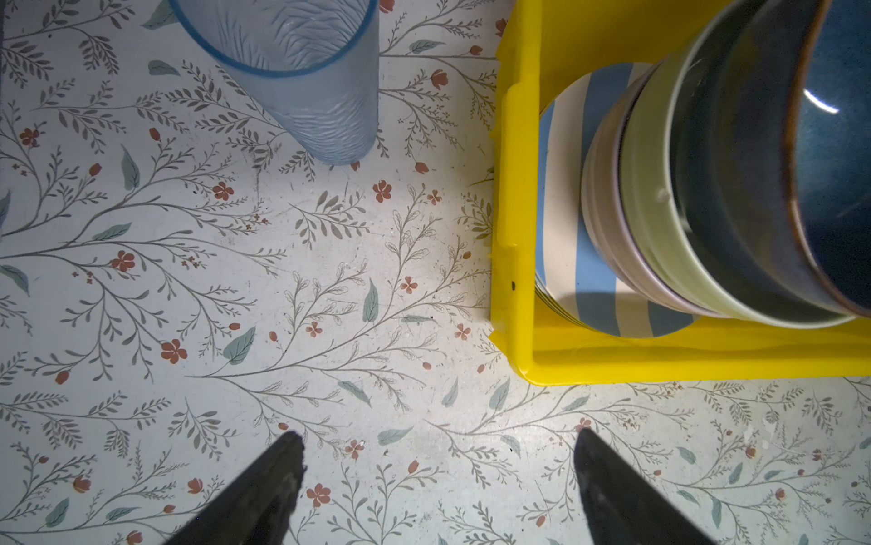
how far to strafe and how far to raise or lower to aim at the blue-white striped plate at pixel (x=566, y=235)
Answer: 4.1 inches right, 0.2 inches up
In the gripper's frame, what's the up/down move from the current aim to the blue tumbler at pixel (x=306, y=71)?
Answer: 3.9 inches up
What's the left-right and up-down distance between where the gripper is pointing and the pale green bowl at pixel (x=651, y=188)?
Answer: 4.1 inches right, 2.2 inches up
How far must you still advance to be level with the pale green bowl at pixel (x=651, y=188)?
Answer: 3.3 inches
how far left or right do the fingers have to go to be in line with the yellow plastic bin at pixel (x=514, y=235)
Answer: 1.9 inches right
What tool-frame translation puts the tip on the lilac bowl at pixel (x=604, y=213)?
Answer: 4.0 inches right, 1.4 inches up, 4.5 inches forward
Advance the TCP 5 inches along its approach direction: would it remain short of the blue tumbler at pixel (x=306, y=71)? Answer yes or no.
Answer: no
